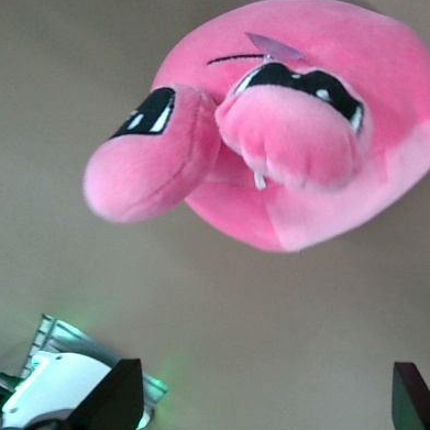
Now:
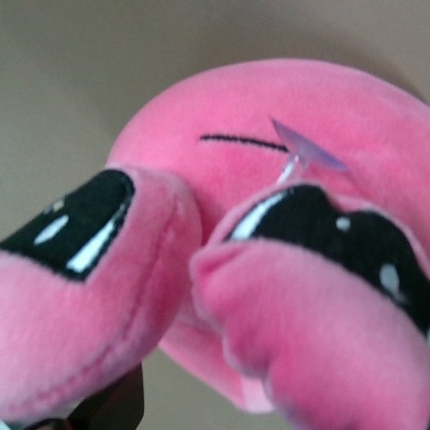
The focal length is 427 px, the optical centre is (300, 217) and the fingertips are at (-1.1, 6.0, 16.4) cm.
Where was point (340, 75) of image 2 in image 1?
[296, 2]
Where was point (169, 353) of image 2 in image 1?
[214, 221]
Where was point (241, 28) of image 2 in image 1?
out of view
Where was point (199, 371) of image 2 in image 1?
[240, 227]
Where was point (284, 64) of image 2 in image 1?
[255, 4]
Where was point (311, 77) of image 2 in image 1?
[274, 7]
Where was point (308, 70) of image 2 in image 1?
[272, 4]
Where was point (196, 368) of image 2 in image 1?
[237, 226]
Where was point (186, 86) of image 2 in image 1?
[190, 36]
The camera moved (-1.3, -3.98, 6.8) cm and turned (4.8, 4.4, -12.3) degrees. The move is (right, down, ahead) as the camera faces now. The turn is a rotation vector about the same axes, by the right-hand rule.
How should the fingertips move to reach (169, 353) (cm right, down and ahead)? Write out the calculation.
In image 1: (214, 221)
Lens distortion: small
With the camera's turn undone = (214, 221) rotated by (-4.8, -4.4, 12.3) degrees = (177, 235)
Disparity in y = 235 - 353 = -118 px
Pixels from centre = 235 - 217 = 18 px
Depth = (focal length · move down - pixels from centre · move ahead) / disparity = (427 · (-3.98) - 18 · 6.8) / (-118) = (-1699.46 - 122.4) / (-118) = -1821.86 / (-118) = 15.4 cm
Right of the camera = (x - centre x) · depth / focal length = (169 - 300) · 15.4 / 427 = -4.7 cm
Down from the camera = (y - centre y) · depth / focal length = (353 - 217) · 15.4 / 427 = 4.9 cm
From the fingertips = (right, down, depth) - fingertips = (-4.7, 4.9, 15.4) - (-1.1, 6.0, 16.4) = (-3.6, -1.1, -1.0) cm
Would closing now pinch that exact spot? maybe
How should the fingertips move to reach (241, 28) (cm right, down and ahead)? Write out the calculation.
In image 1: out of view, so can't triangulate
Depth by eye ≈ 24.2 cm
Right of the camera = (x - centre x) · depth / focal length = (241 - 300) · 24.2 / 427 = -3.3 cm
Down from the camera = (y - centre y) · depth / focal length = (28 - 217) · 24.2 / 427 = -10.7 cm
From the fingertips = (right, down, depth) - fingertips = (-3.3, -10.7, 24.2) - (-1.1, 6.0, 16.4) = (-2.2, -16.7, 7.8) cm
Would closing now pinch that exact spot? no
